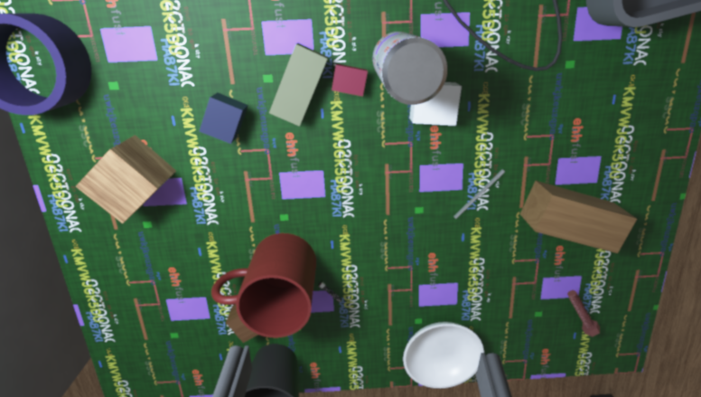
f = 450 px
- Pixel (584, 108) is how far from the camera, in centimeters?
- It's about 50.4 cm away.
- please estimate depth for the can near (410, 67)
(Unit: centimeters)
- It's about 35.5 cm away.
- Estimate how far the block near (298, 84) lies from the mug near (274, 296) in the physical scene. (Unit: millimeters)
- roughly 261 mm
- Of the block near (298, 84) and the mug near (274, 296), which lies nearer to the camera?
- The block is nearer.
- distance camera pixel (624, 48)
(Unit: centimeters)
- The camera is 48.0 cm from pixel (624, 48).
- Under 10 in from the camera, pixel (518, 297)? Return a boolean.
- false
